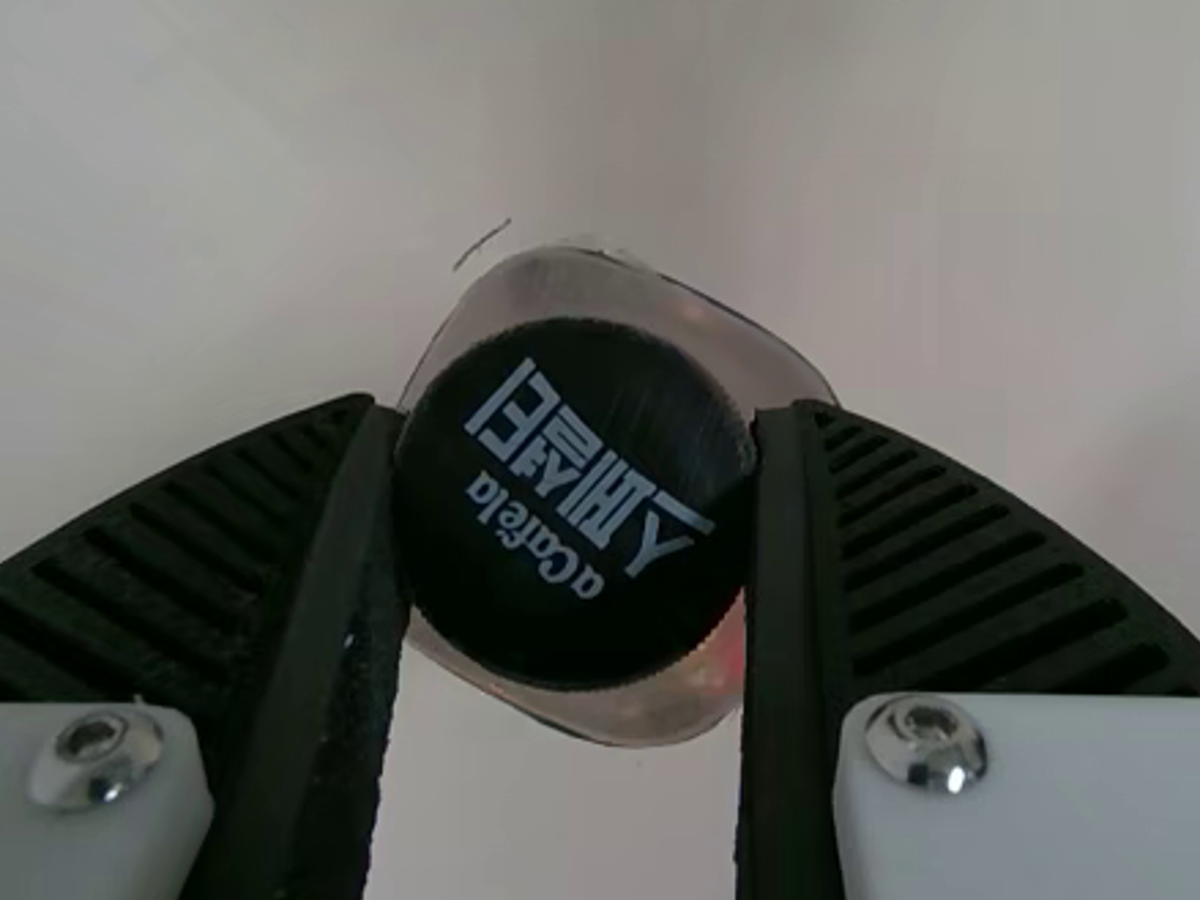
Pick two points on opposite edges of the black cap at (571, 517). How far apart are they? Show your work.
True span ≈ 3.9 cm
Endpoints: (558, 687), (586, 322)
Span in pixels = √((586 - 558)² + (687 - 322)²) = 366 px
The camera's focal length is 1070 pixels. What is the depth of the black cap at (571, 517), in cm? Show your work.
Depth = focal length × true span / span in pixels = 1070 × 3.9 / 366 = 11.4 cm
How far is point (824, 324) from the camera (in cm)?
30.9
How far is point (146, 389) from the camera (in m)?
0.320
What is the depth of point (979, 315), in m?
0.306
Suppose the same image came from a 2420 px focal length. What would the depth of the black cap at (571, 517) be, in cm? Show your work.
Depth = focal length × true span / span in pixels = 2420 × 3.9 / 366 = 25.8 cm
